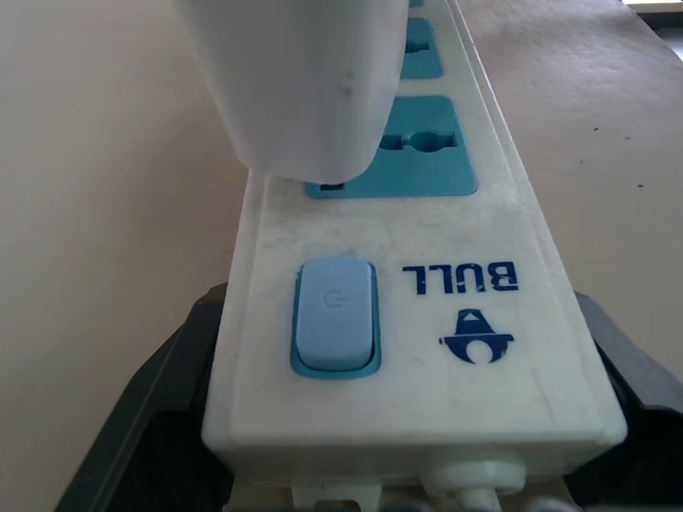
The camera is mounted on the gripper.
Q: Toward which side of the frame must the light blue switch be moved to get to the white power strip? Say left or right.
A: right
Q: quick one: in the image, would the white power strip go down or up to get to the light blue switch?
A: up
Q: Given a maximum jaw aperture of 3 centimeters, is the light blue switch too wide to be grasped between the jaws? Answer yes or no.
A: no
